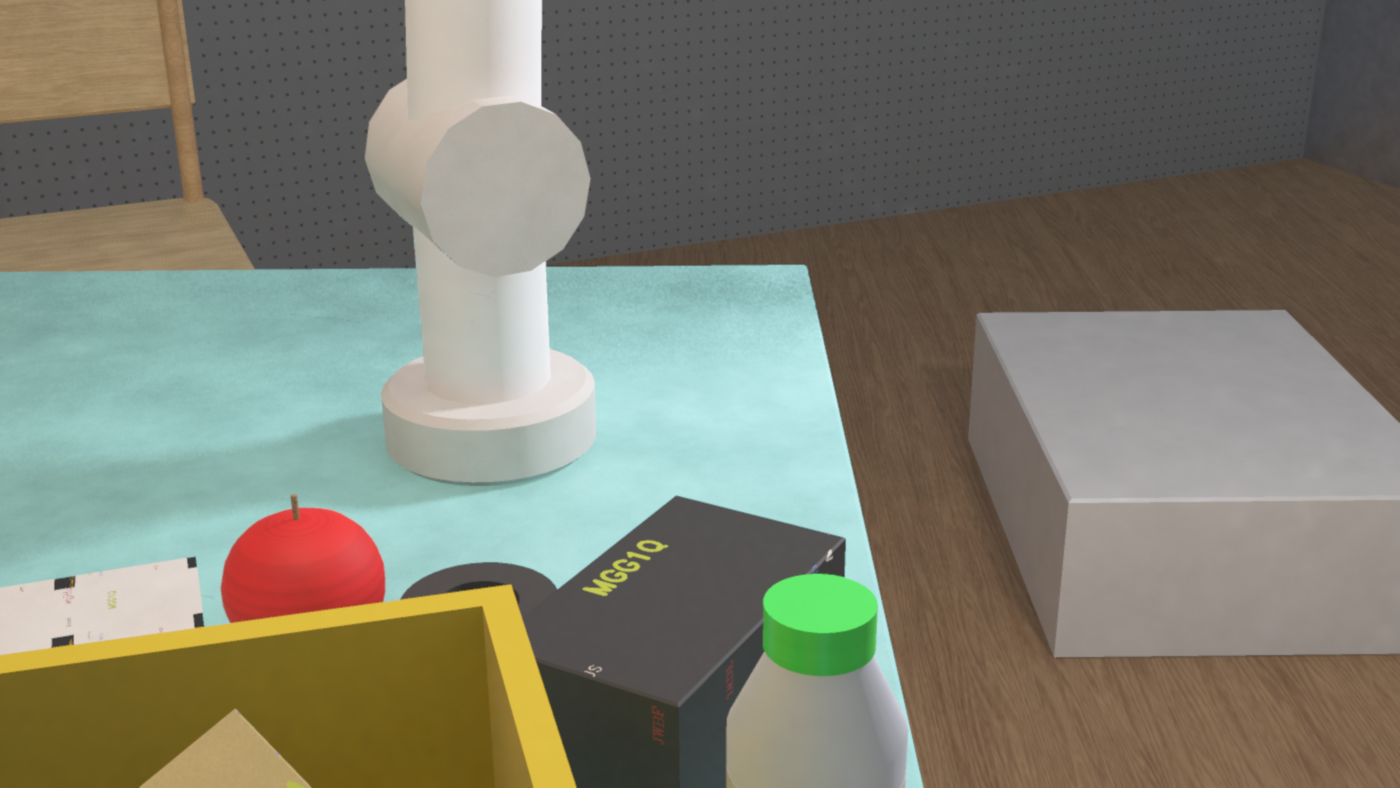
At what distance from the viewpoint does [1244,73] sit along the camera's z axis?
13.550 feet

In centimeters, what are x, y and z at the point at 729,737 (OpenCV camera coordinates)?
(0.8, 9.2, 42.7)

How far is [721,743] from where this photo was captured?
498mm

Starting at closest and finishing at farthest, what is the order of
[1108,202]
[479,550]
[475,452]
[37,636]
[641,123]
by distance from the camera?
[37,636] < [479,550] < [475,452] < [641,123] < [1108,202]

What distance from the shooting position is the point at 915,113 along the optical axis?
376.7 cm

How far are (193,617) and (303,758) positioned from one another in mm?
243

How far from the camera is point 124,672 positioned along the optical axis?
1.335 ft

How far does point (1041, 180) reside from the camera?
3988 mm

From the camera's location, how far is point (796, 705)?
1.350ft

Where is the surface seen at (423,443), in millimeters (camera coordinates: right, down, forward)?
(-132, 24, 756)

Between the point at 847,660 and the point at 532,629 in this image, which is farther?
the point at 532,629

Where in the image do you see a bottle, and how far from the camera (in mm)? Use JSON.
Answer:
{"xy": [817, 695], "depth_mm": 410}

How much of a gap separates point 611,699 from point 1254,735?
1.60 meters

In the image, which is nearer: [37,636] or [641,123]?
[37,636]

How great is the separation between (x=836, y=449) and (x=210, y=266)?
58.15 inches

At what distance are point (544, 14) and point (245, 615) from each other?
285.8 centimetres

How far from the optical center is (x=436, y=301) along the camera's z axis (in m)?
0.75

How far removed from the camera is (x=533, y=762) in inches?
14.29
